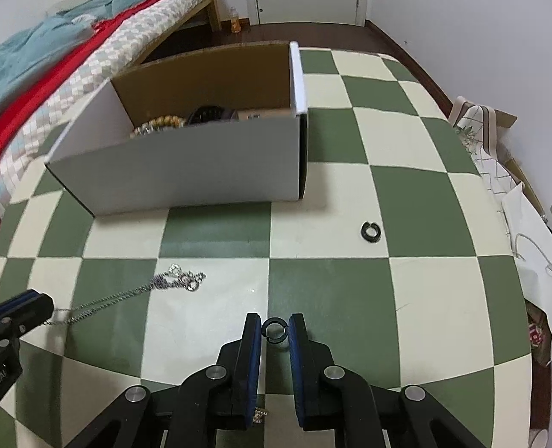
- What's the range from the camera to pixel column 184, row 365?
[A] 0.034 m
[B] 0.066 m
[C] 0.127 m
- C
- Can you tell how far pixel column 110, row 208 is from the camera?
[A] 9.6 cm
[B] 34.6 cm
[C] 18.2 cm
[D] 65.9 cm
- C
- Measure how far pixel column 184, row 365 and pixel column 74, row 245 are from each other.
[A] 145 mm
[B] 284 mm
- A
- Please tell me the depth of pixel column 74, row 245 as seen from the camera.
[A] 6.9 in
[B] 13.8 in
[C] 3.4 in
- A
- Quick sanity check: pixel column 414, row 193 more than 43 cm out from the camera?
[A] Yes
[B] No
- B
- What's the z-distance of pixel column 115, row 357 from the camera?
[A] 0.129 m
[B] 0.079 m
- A
